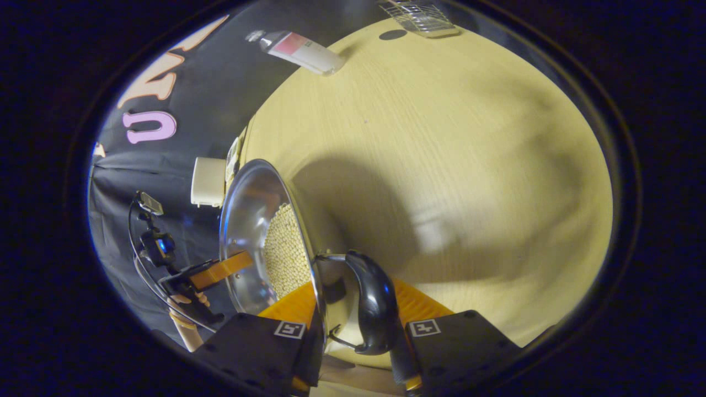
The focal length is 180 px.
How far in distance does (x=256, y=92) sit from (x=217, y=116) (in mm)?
173

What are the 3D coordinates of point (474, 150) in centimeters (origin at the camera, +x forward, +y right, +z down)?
(12.2, 10.6, -5.2)

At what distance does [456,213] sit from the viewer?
13.3cm

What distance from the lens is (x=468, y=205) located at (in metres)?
0.13

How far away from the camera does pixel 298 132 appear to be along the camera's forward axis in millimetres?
283

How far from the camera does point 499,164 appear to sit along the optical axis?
0.353 ft

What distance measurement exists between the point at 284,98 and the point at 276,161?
196mm

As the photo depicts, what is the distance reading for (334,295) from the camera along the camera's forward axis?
106 mm

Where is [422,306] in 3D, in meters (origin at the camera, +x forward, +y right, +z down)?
(0.083, 0.041, 0.070)

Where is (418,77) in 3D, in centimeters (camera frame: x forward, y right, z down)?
(14.7, 7.7, -16.8)

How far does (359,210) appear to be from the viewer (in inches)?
7.73

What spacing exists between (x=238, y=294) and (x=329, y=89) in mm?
435

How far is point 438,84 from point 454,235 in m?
0.18

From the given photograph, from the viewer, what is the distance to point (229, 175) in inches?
20.85

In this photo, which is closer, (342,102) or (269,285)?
(342,102)

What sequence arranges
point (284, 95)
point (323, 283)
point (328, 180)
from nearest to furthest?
point (323, 283), point (328, 180), point (284, 95)

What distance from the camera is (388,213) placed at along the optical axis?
0.573ft

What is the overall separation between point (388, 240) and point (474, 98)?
19.0 centimetres

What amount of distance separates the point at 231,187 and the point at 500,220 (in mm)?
346

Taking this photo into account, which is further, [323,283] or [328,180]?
[328,180]

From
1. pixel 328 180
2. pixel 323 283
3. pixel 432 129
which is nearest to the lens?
pixel 323 283

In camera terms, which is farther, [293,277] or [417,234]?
[293,277]

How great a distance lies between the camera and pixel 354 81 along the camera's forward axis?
0.21 metres
